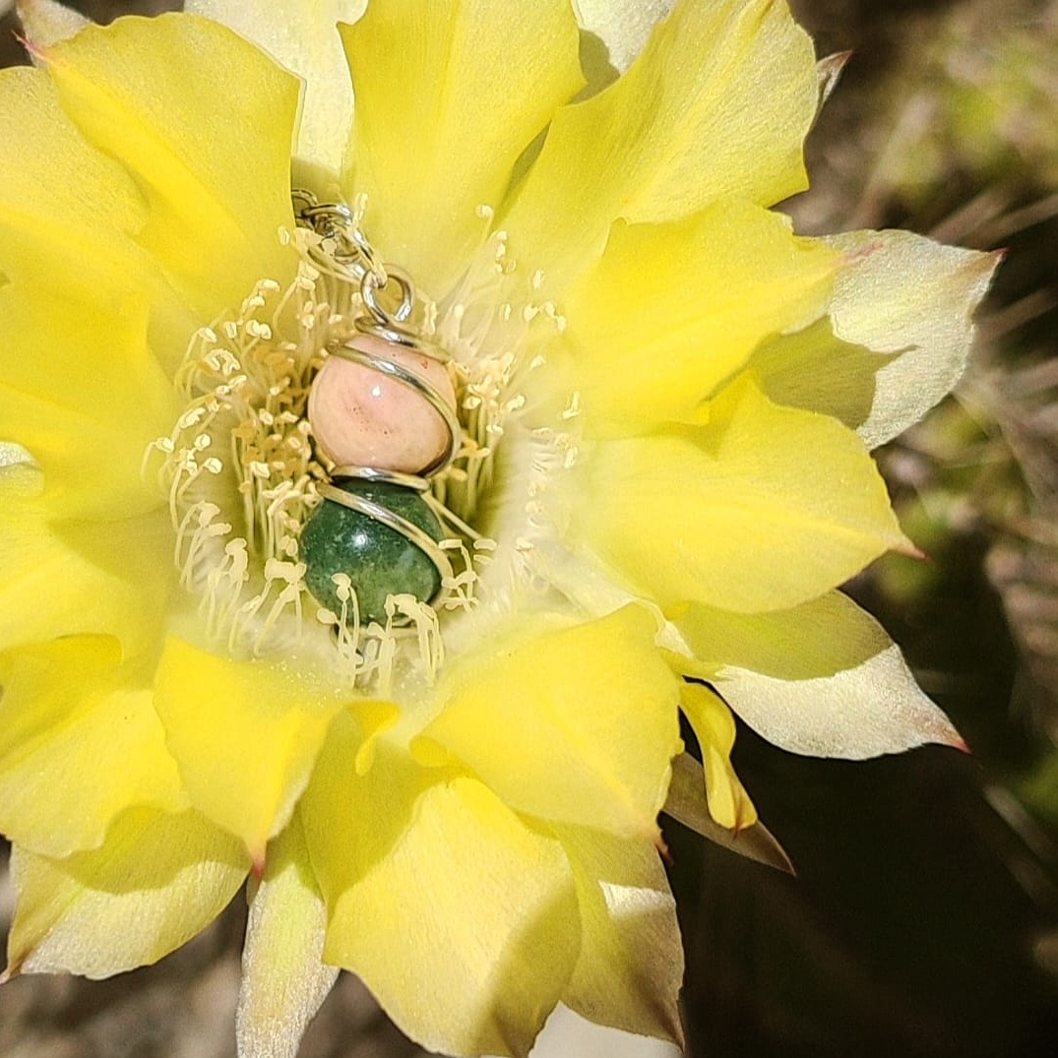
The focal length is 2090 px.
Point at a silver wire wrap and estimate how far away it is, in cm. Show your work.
Location: (392, 329)
Opposite edges: (343, 206), (443, 582)
Span in pixels = sqrt((443 - 343)^2 + (582 - 206)^2) = 389 px
True span ≈ 2.7 cm
Depth = focal length * true span / span in pixels = 2090 * 2.7 / 389 = 14.5 cm
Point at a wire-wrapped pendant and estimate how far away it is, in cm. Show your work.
Location: (376, 441)
Opposite edges: (347, 211), (380, 622)
Span in pixels = sqrt((380 - 347)^2 + (622 - 211)^2) = 412 px
True span ≈ 2.9 cm
Depth = focal length * true span / span in pixels = 2090 * 2.9 / 412 = 14.7 cm
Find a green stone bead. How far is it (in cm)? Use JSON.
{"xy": [369, 551], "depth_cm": 14.7}
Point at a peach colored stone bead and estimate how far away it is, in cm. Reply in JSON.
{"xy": [380, 409], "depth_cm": 14.1}
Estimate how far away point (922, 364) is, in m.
0.139
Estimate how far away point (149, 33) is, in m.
0.128
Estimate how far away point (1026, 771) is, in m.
0.191
